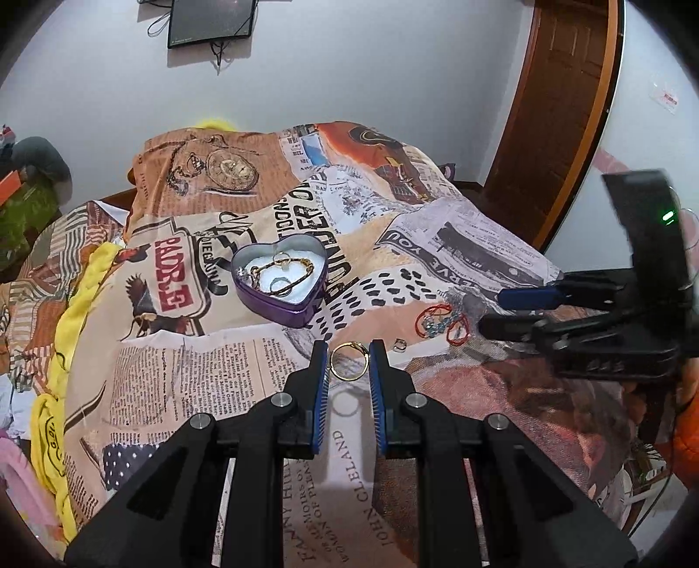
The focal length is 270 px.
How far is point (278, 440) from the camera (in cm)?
6.6
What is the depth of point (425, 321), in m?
0.216
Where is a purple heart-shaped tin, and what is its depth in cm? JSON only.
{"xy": [273, 308], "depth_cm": 23.8}
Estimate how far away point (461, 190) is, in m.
2.050
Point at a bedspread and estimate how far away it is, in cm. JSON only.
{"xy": [171, 346], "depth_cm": 20.0}
